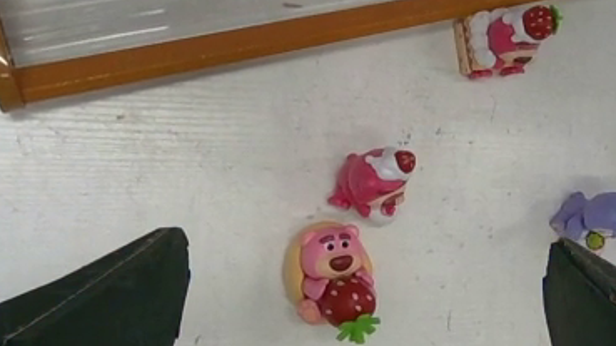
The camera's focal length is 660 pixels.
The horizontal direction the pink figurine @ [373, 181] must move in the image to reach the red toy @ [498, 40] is right.
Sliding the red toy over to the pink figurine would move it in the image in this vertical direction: down.
